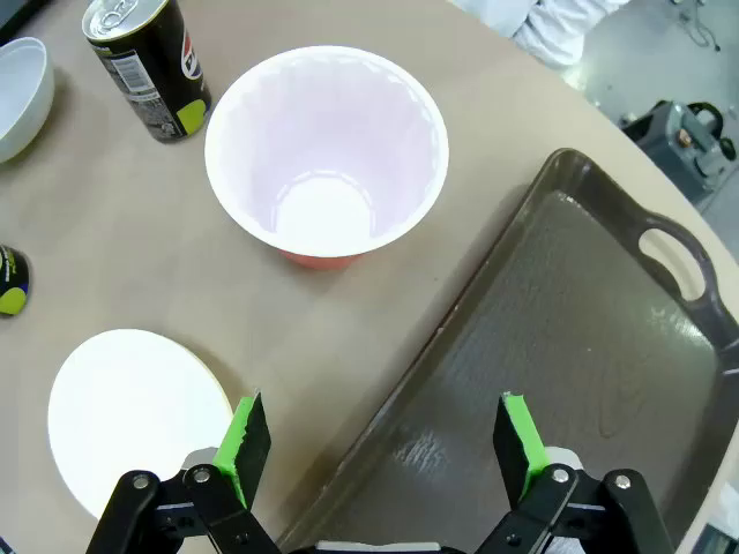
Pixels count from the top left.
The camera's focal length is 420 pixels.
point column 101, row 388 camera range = 18 centimeters
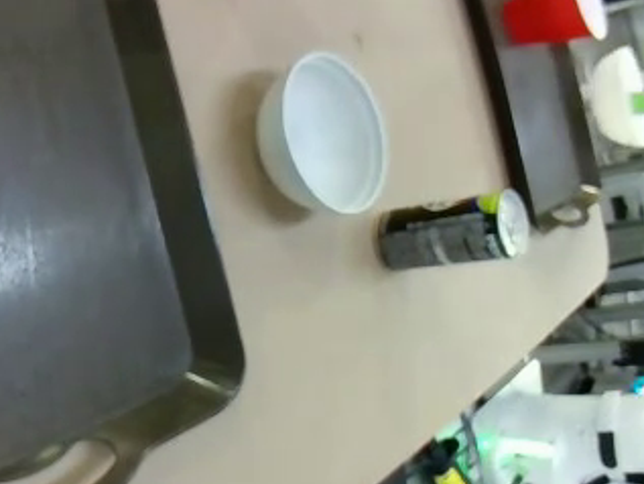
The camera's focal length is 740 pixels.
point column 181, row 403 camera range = 41 centimeters
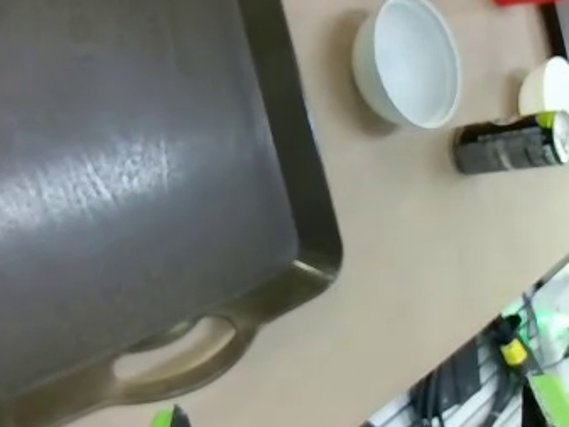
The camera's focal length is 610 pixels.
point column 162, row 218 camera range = 37 centimeters
